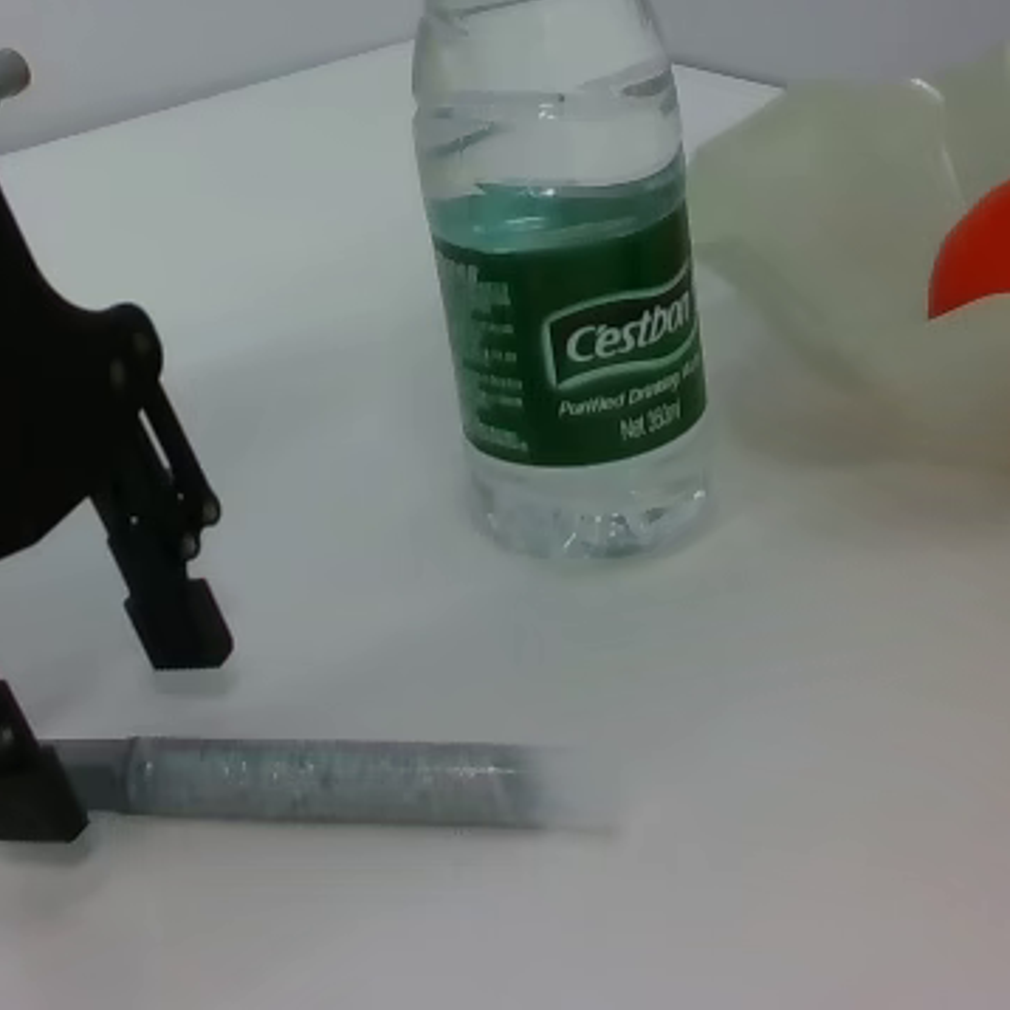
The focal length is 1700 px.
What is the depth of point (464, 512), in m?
0.451
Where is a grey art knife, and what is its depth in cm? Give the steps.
Location: (323, 785)
Edge pixels: (331, 821), (333, 742)
Size in pixels = √((333 - 331)² + (821 - 742)²) = 79 px
Actual size ≈ 1.6 cm
Distance from the camera = focal length · actual size / size in pixels = 1700 · 1.6 / 79 = 34.4 cm
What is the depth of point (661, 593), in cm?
39.9
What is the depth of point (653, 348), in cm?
38.6
